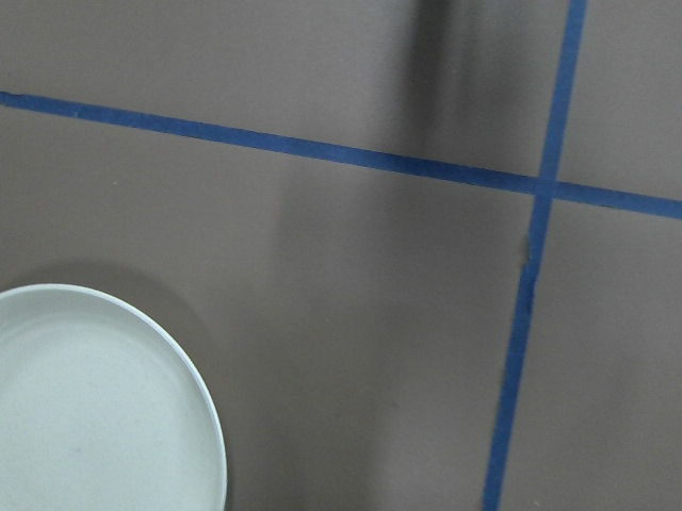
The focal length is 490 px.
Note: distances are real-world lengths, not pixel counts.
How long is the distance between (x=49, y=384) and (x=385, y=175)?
0.24m

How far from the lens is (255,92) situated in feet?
0.98

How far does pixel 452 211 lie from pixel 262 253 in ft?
0.38

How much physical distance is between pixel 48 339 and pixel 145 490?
109mm

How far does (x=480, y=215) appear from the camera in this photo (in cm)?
28.4

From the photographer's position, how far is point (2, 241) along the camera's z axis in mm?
312

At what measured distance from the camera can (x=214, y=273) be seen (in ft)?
0.98

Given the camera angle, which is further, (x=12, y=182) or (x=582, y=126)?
(x=12, y=182)

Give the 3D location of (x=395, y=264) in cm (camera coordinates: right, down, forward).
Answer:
(3.1, 0.6, 28.8)

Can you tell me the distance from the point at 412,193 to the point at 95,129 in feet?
0.66

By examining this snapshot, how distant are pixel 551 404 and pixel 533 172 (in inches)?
5.18

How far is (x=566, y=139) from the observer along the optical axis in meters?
0.28

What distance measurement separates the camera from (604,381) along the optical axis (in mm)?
276

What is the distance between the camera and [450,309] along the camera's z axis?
285 mm

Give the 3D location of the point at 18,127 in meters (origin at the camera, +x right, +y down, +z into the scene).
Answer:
(-0.206, -0.081, 0.313)

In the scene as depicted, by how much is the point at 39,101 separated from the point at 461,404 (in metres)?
0.32

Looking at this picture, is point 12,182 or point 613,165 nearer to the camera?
point 613,165

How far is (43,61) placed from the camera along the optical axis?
1.025 ft

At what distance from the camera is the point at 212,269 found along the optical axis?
0.30 meters

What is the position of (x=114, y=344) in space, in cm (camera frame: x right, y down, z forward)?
(-13.7, 5.5, 29.7)
